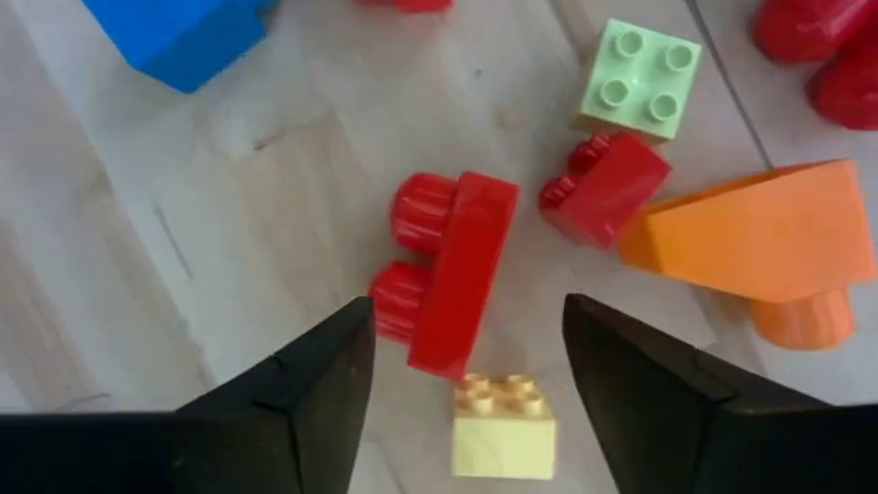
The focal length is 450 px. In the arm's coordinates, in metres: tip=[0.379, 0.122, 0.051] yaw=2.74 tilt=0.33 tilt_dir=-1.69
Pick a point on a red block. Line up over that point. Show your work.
Red block: pixel (446, 276)
Going straight down, the gripper lands at: (481, 301)
Offset right in the image ≈ -0.011 m
Offset up in the image ≈ 0.007 m
Image right, in the arm's axes = (cos(yaw), sin(yaw)) = (cos(2.74), sin(2.74)) = (-0.920, 0.391)
Image up, in the arm's axes = (-sin(yaw), cos(yaw)) = (-0.391, -0.920)
Move = offset right × image right + offset up × image up = -0.011 × (-0.920, 0.391) + 0.007 × (-0.391, -0.920) = (0.007, -0.011) m
New position = tip + move = (0.379, 0.122) + (0.007, -0.011) = (0.386, 0.111) m
Length of the move = √(0.007² + (-0.011)²) = 0.013 m
Lined up to begin with (within 0.02 m)? 0.013 < 0.02, so yes
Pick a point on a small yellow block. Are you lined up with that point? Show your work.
Small yellow block: pixel (505, 426)
Going straight down, the gripper lands at: (481, 301)
Offset right in the image ≈ 0.008 m
Offset up in the image ≈ -0.039 m
Image right, in the arm's axes = (cos(yaw), sin(yaw)) = (cos(2.74), sin(2.74)) = (-0.920, 0.391)
Image up, in the arm's axes = (-sin(yaw), cos(yaw)) = (-0.391, -0.920)
Move = offset right × image right + offset up × image up = 0.008 × (-0.920, 0.391) + (-0.039) × (-0.391, -0.920) = (0.008, 0.039) m
New position = tip + move = (0.379, 0.122) + (0.008, 0.039) = (0.387, 0.161) m
Length of the move = √(0.008² + 0.039²) = 0.040 m
Lined up (within 0.02 m)? 0.040 ≥ 0.02, so no
